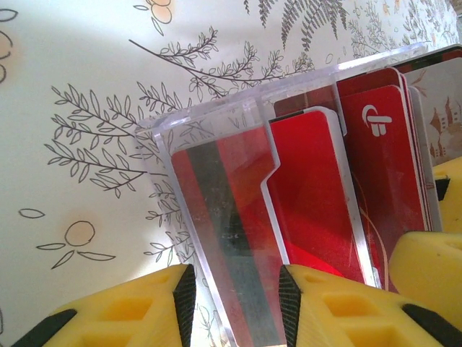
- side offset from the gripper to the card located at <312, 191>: right by 1 inch
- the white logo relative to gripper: right by 2 inches, then up by 2 inches, then forward by 1 inch
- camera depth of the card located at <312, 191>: 4 inches
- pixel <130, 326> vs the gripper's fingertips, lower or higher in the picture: lower
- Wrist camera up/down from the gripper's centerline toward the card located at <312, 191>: up
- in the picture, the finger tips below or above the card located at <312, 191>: below
